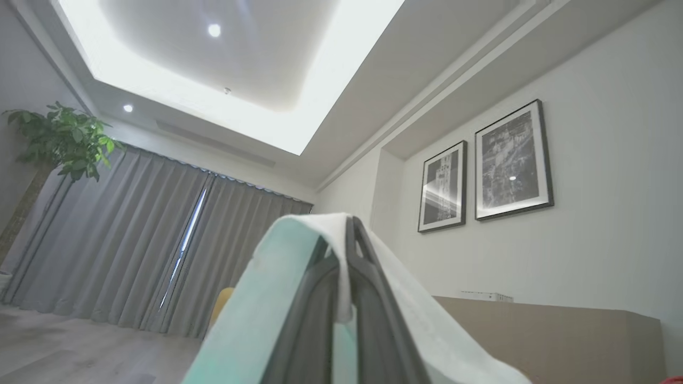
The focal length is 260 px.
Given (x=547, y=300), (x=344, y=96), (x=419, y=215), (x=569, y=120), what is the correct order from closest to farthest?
1. (x=547, y=300)
2. (x=569, y=120)
3. (x=419, y=215)
4. (x=344, y=96)

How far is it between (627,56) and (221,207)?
3821 millimetres

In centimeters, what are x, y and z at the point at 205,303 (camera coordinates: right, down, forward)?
(-164.8, 121.9, 312.2)

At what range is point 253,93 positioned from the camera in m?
2.57

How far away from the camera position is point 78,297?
2630 mm

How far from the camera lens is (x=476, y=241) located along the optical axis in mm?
1499

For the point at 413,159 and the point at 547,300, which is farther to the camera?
the point at 413,159

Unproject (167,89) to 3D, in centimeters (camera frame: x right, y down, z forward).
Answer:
(-185.6, -121.6, 271.3)

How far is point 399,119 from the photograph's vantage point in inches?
86.68

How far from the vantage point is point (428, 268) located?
1771 mm

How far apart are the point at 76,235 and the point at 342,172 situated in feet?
10.08

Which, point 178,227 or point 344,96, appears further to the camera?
point 178,227

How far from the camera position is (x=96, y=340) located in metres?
2.12

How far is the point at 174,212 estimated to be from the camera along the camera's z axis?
3.24 metres

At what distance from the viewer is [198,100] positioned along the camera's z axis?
2.80 meters

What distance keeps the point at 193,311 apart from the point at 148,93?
2.49m

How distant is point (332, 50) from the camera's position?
1970 mm

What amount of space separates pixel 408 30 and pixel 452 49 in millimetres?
317

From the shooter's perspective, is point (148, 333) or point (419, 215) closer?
point (419, 215)

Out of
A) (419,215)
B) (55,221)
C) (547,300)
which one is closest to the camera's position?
(547,300)

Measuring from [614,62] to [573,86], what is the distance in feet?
0.58

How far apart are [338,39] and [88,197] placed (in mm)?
3262

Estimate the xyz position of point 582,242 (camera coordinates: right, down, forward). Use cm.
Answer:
(97.9, 15.9, 102.4)
